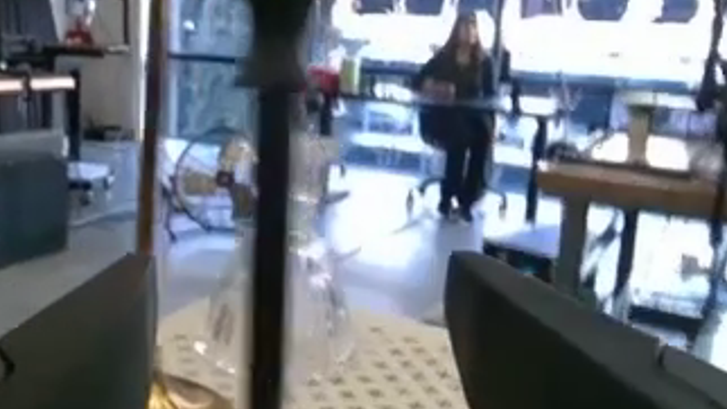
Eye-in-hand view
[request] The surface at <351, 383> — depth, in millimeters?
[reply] Depth: 314 mm.
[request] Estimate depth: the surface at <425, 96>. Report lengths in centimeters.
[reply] I'd estimate 432.7 cm.
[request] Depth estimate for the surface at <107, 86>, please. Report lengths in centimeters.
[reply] Around 494.8 cm.
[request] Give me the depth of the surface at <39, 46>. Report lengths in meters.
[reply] Close to 3.829 m.
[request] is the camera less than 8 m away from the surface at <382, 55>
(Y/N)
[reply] Y
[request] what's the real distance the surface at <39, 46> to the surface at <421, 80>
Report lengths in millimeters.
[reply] About 2199 mm, straight-line.
